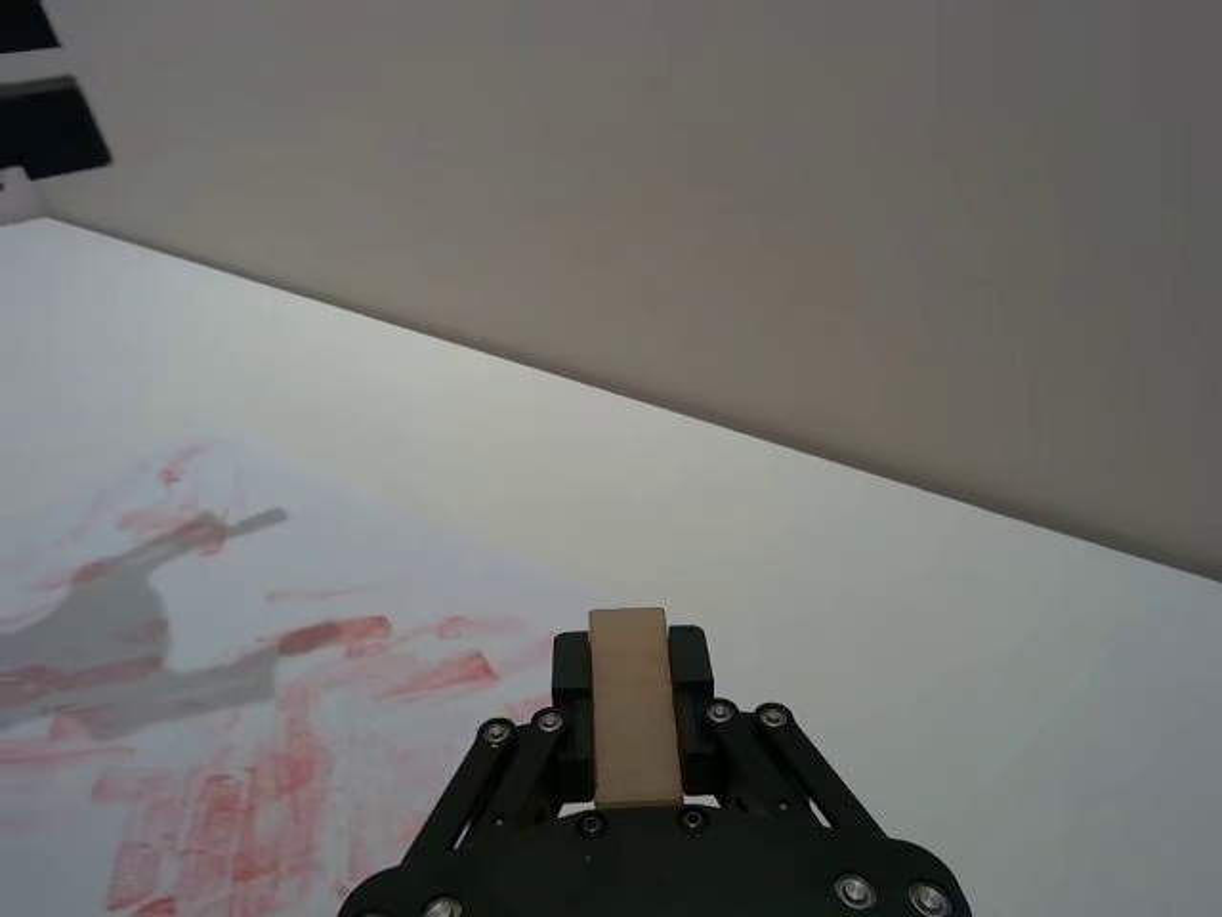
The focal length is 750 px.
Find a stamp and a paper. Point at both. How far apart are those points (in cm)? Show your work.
Stamp: at (634, 705), depth ≈ 14.7 cm
Paper: at (212, 767), depth ≈ 24.4 cm
Gap across the image ≈ 14.6 cm
Depth gap = 24.4 - 14.7 = 9.7 cm
Distance = √(gap across the image² + depth gap²) = √(14.6² + 9.7²) = 17.5 cm
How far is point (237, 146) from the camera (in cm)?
52.9
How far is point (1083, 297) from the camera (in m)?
0.32
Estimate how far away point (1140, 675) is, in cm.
28.1
